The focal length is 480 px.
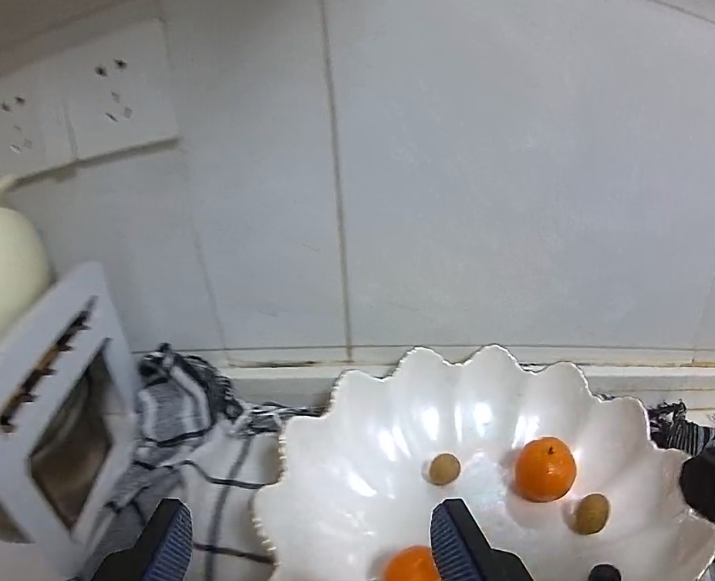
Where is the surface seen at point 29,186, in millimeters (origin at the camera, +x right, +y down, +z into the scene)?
(-264, -101, 319)

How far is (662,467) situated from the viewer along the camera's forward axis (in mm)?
263

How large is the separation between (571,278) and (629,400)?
0.347 feet

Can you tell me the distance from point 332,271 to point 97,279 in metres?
0.179

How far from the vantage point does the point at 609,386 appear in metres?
0.382

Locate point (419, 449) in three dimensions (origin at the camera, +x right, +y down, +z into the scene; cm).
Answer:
(4.8, 11.6, 33.6)

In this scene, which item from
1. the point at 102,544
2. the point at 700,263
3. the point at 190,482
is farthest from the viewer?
the point at 700,263

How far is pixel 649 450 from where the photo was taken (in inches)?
10.99

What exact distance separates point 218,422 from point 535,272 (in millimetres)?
284

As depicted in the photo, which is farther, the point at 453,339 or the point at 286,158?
the point at 453,339

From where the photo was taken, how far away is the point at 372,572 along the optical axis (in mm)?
251

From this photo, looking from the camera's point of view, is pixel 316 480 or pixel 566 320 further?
pixel 566 320

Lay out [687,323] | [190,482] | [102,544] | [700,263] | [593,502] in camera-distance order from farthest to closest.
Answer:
1. [687,323]
2. [700,263]
3. [190,482]
4. [593,502]
5. [102,544]

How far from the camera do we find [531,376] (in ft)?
1.165

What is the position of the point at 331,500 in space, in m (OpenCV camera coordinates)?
(-0.015, 0.133, 0.281)

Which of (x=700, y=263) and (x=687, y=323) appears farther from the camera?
(x=687, y=323)

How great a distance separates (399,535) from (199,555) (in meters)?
0.139

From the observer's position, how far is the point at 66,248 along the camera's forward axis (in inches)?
13.64

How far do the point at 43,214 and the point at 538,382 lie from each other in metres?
0.427

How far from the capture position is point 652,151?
30.3 centimetres

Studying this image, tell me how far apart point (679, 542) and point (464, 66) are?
33.3cm

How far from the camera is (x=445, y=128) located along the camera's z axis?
0.309m

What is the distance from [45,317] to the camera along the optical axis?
0.823 feet
